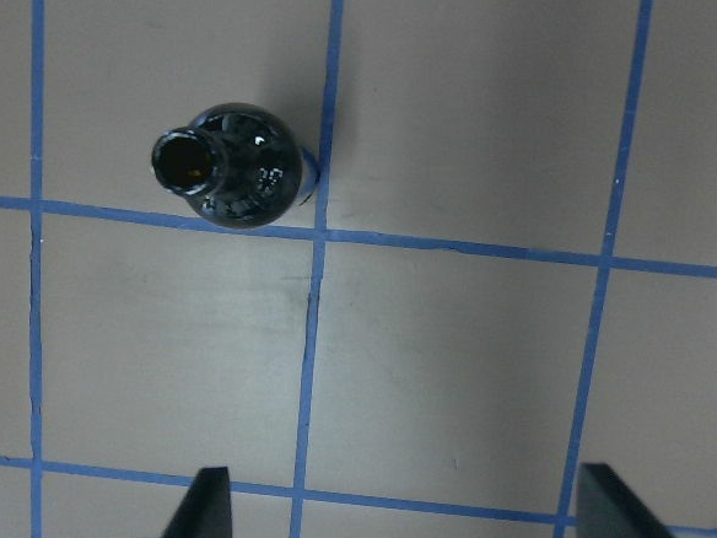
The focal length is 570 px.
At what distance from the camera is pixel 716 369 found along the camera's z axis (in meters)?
0.490

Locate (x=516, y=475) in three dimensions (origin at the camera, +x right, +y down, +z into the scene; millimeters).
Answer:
(142, 186, 510)

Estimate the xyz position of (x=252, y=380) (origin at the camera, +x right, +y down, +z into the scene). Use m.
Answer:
(-0.094, 0.098, 0.501)

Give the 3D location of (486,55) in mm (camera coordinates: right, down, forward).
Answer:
(102, -170, 453)

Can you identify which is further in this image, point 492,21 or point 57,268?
point 57,268

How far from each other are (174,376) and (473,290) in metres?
0.272

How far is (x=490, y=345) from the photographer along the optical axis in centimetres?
49.1

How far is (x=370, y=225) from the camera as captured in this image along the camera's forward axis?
47.7cm

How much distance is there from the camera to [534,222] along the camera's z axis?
0.473 m

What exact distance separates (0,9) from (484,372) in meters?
0.500

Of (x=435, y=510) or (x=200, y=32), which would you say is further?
(x=435, y=510)

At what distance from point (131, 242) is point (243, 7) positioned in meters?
0.213

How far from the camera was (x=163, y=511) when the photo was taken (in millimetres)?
523

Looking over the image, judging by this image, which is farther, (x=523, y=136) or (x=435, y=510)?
(x=435, y=510)

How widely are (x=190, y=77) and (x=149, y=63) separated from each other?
0.035m

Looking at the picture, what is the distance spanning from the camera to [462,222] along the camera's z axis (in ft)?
1.557

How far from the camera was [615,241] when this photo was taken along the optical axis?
1.557ft

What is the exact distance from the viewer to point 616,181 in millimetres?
467

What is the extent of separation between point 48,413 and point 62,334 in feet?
0.248

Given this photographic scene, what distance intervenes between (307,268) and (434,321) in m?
0.118

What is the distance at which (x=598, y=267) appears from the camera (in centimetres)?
47.8
